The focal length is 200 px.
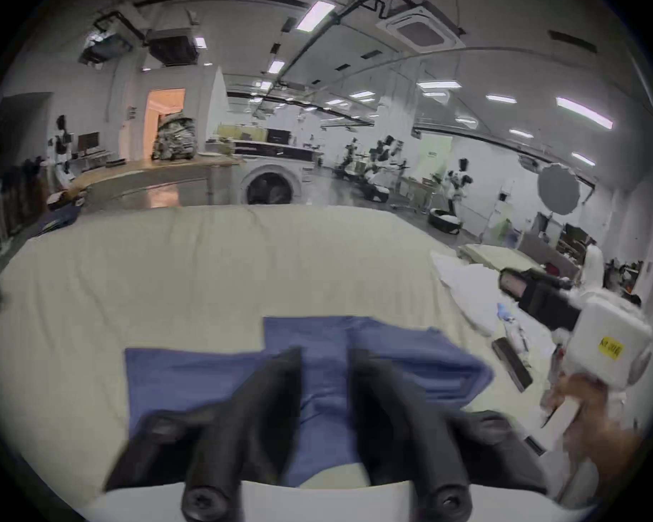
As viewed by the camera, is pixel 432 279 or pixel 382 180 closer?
pixel 432 279

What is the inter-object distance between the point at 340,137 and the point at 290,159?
260.56 inches

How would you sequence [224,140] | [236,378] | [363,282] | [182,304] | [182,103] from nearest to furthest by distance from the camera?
1. [236,378]
2. [182,304]
3. [363,282]
4. [182,103]
5. [224,140]

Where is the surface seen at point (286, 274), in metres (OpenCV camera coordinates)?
(-0.092, 0.031, 0.468)

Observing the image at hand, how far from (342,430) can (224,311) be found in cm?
27.5

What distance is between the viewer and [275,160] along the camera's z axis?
1.23 metres

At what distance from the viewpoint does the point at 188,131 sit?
80.8 cm

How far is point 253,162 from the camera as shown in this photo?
1183 millimetres

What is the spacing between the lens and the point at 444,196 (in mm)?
3688

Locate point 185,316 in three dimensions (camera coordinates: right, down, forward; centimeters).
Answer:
(-24.7, 9.9, 29.4)

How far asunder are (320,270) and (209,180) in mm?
1122

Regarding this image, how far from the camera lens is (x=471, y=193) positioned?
12.605 ft

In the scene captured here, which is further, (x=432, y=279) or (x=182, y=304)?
(x=432, y=279)

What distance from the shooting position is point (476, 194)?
12.314ft

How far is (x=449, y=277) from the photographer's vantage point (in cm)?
60.7

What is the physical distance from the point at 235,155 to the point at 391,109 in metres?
6.44

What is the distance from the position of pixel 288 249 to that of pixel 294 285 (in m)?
0.16

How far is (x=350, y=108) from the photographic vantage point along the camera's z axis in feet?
21.74

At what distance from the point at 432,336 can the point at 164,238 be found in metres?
0.73

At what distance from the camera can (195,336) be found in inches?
10.62

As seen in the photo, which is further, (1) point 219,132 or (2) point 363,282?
(1) point 219,132

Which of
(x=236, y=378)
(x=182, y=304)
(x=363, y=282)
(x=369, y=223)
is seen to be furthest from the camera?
(x=369, y=223)

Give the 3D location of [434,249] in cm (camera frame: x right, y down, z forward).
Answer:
(47.9, -4.8, 82.1)
